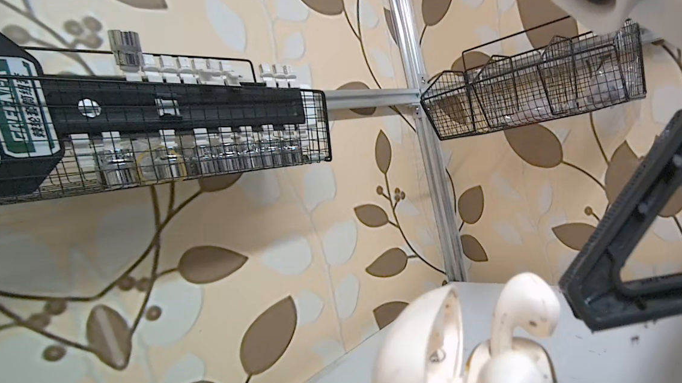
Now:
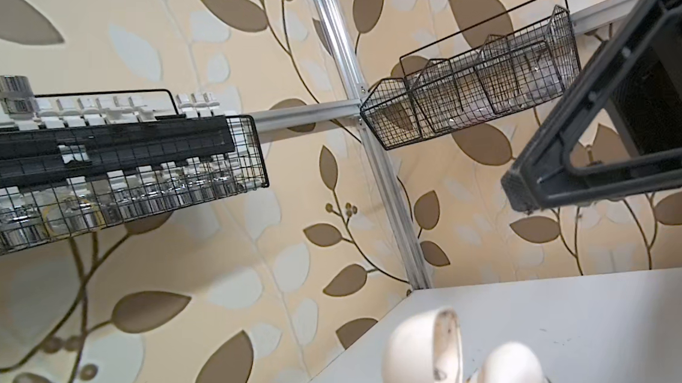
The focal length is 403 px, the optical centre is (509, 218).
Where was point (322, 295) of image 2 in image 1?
[364, 273]
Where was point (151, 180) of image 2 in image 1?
[229, 141]
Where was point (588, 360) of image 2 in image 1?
[624, 373]
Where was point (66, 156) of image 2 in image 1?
[161, 109]
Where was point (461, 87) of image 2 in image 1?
[519, 86]
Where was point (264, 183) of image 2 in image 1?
[327, 157]
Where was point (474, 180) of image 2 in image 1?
[521, 179]
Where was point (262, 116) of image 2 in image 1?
[330, 95]
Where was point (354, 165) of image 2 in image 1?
[406, 152]
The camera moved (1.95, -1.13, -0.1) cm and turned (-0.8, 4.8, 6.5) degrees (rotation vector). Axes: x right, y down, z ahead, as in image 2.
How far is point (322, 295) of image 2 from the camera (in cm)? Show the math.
Match in image 1: (364, 273)
Lens distortion: small
With the camera's turn undone = (364, 273) rotated by (0.8, -4.8, -6.5) degrees = (332, 288)
Shift in x = 332 − 322 = 10 px
Pixels from centre = 332 − 509 = -177 px
Depth = (focal length × move right − pixels from centre × move ahead) ÷ shift = (403 × 1.95 − (-177) × (-0.1)) ÷ 10 = (785.85 − 17.7) ÷ 10 = 768.15 ÷ 10 = 76.8 cm
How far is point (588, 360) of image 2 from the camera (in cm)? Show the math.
Match in image 1: (624, 373)
Lens distortion: small, but non-square pixels can throw off triangulation
Estimated depth ≈ 52.0 cm
